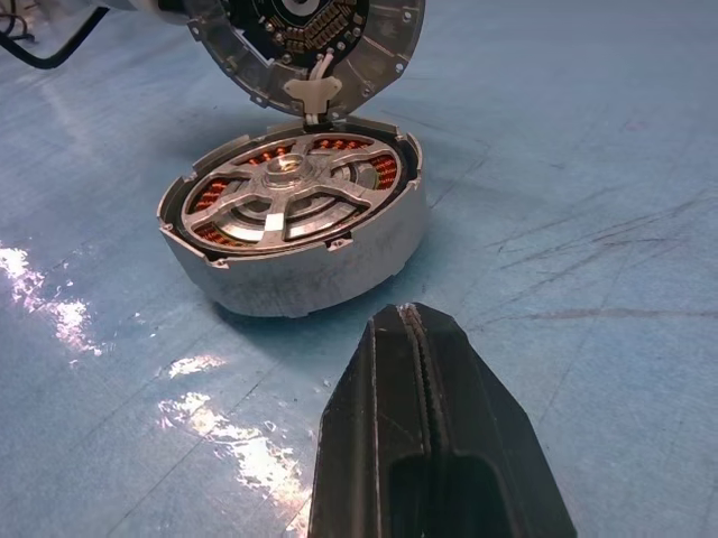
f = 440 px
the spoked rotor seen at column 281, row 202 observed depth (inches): 6.0
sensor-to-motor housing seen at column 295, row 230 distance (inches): 5.6
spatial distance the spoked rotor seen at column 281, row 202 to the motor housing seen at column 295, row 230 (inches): 0.6
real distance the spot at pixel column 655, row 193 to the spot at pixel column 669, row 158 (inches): 1.1
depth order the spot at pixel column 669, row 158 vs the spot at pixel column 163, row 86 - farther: spot at pixel column 163, row 86
